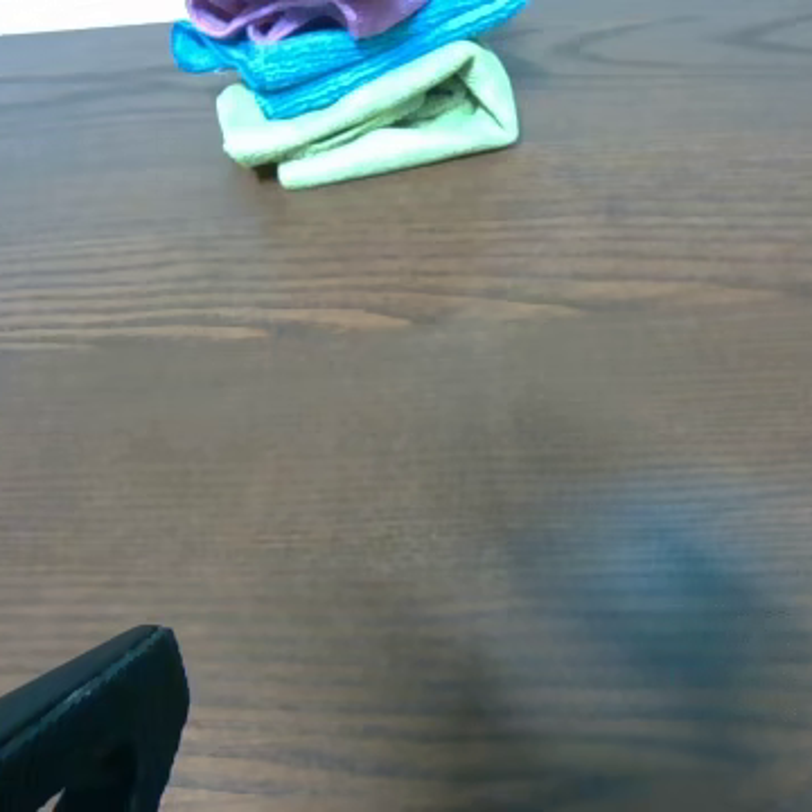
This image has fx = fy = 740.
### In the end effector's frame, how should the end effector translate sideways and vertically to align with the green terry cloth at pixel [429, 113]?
4.4cm to the left / 4.1cm up

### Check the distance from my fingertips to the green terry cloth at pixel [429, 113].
approx 35.3cm

